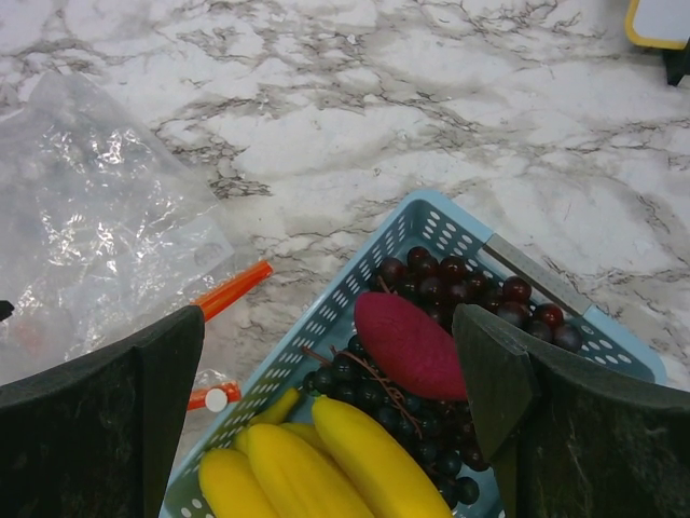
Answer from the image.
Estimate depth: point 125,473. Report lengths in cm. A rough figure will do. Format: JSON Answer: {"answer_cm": 9}
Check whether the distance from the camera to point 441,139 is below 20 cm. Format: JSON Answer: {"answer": false}
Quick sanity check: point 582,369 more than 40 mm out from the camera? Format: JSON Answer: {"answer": true}
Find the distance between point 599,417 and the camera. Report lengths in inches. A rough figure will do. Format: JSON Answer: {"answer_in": 3}
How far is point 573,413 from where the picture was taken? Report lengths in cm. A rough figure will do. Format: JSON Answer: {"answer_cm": 7}
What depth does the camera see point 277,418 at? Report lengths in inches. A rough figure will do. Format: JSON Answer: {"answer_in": 13}
